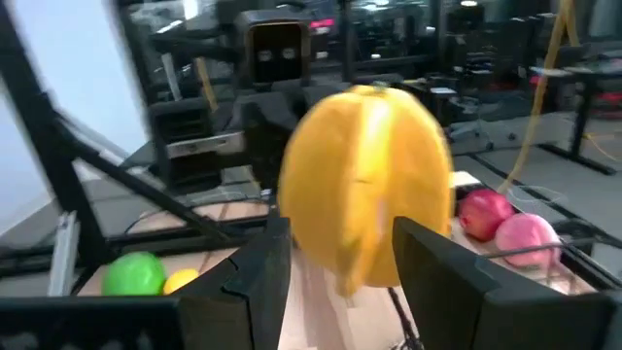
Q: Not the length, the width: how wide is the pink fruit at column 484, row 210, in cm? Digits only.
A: 8
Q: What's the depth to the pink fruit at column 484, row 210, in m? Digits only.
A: 0.48
